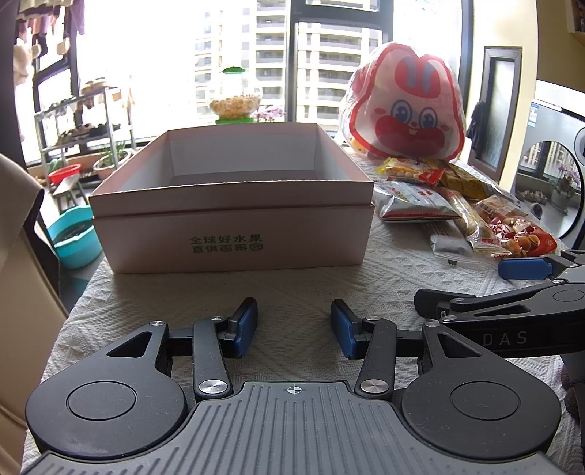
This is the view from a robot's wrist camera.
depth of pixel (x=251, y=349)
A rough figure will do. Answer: 14 centimeters
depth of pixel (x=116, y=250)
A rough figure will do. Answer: 17 centimeters
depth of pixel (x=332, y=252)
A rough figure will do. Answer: 20 centimeters
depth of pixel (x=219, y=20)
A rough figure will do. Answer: 152 centimeters
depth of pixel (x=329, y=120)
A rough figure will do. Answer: 193 centimeters
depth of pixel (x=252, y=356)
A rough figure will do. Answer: 14 centimeters
